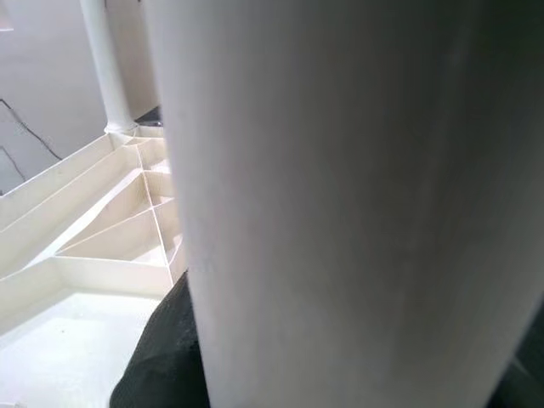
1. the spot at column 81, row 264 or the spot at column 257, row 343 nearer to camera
The spot at column 257, row 343, I think.
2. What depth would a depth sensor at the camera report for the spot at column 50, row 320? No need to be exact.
The spot at column 50, row 320 sits about 0.19 m away.
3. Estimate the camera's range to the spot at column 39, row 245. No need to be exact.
I'd say 0.26 m.
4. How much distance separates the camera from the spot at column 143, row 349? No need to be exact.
Depth: 0.06 m.
